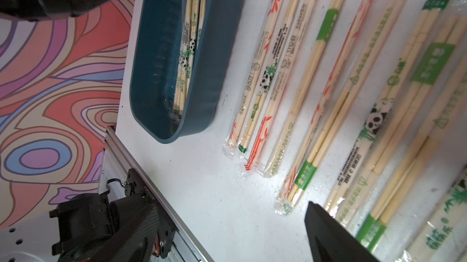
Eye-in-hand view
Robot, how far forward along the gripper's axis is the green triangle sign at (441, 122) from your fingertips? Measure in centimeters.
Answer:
about 4.9 cm
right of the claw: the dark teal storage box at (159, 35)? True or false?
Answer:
false
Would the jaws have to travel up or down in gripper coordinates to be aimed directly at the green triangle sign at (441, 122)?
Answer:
up
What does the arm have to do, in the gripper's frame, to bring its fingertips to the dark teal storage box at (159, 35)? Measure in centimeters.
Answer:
left: 13.5 cm, up: 6.4 cm, forward: 27.1 cm
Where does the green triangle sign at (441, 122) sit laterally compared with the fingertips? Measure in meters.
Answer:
right: 0.146 m
